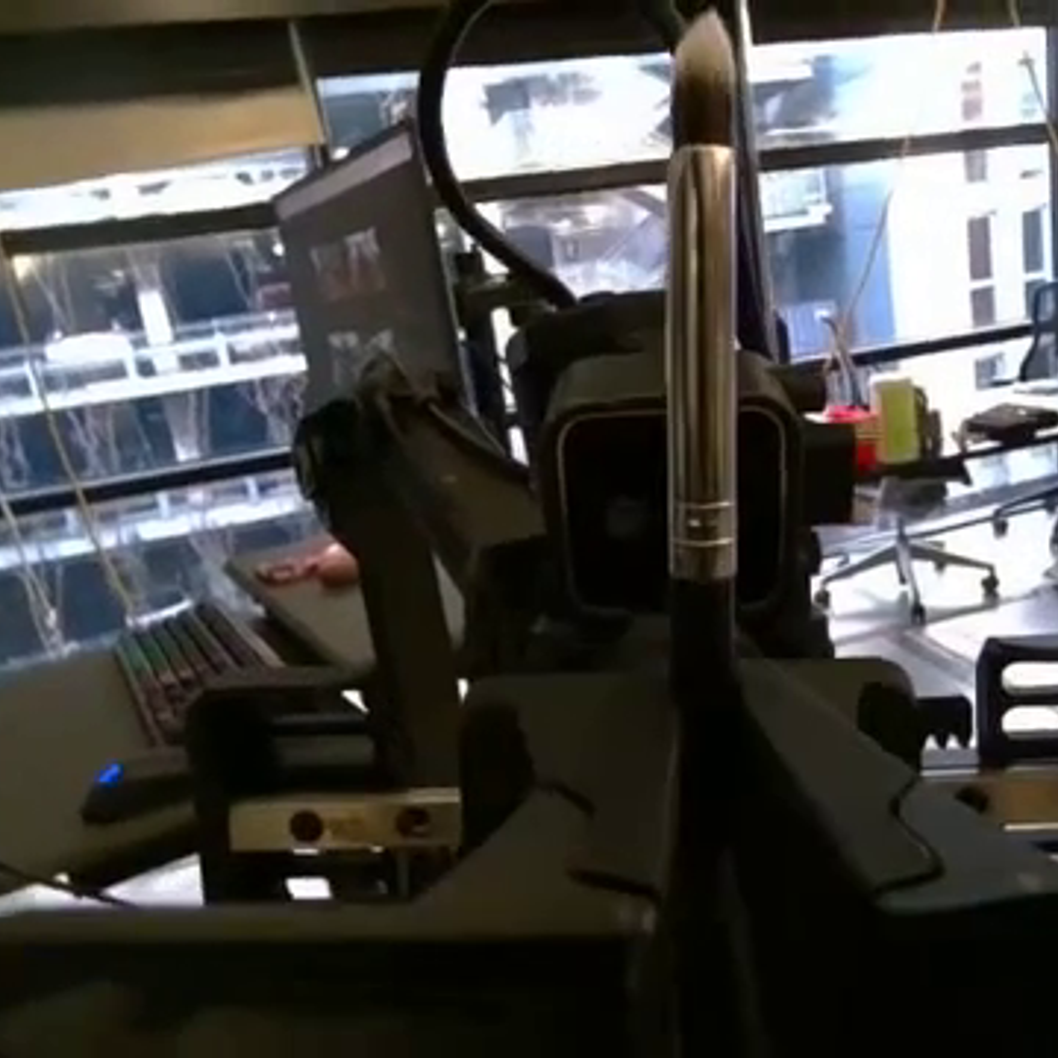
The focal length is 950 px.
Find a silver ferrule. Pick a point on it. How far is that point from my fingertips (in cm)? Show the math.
Where the fingertips would meet: at (711, 690), depth: about 10.9 cm
Silver ferrule: at (700, 195), depth: about 9.4 cm
Forward = object depth - fingertip depth = 9.4 - 10.9 = -1.5 cm
Right of the fingertips: about -0.2 cm
Down from the fingertips: about -5.1 cm
Total distance = sqrt(forward^2 + right^2 + down^2) = sqrt((-1.5)^2 + (-0.2)^2 + (-5.1)^2) = 5.3 cm
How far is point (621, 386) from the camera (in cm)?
19.4
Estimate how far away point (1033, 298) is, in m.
4.217
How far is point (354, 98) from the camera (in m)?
3.249
